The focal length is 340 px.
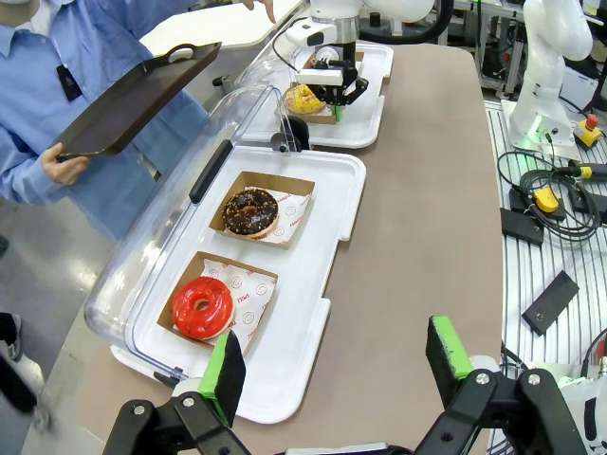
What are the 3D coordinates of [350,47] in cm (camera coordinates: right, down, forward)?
(8.2, -31.7, 52.9)

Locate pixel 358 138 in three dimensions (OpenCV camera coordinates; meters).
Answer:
(0.110, -0.183, 0.649)

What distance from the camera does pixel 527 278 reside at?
1.936ft

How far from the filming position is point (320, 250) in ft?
1.695

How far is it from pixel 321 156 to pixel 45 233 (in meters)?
2.213

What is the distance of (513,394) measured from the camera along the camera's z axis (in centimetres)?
8.4

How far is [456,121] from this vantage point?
66.9cm

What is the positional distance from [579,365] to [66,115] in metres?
1.102

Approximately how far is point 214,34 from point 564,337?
1.484 metres

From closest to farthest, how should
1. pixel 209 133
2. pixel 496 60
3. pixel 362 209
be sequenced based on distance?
pixel 209 133, pixel 362 209, pixel 496 60

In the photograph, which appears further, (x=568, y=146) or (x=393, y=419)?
(x=568, y=146)

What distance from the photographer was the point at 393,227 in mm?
534

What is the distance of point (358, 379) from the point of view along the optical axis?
406 mm

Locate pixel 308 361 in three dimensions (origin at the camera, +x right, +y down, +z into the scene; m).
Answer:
(0.008, 0.160, 0.406)

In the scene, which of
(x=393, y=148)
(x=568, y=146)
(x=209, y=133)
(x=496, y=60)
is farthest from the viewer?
(x=496, y=60)

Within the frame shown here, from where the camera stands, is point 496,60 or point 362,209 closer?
point 362,209

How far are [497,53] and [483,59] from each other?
0.229 meters

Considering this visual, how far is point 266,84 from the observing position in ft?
1.596

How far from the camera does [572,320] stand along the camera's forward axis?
51.3cm

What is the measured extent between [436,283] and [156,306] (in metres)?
0.424

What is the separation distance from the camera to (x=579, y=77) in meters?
1.428

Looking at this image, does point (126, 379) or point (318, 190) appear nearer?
point (126, 379)

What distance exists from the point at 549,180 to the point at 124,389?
1.006 m
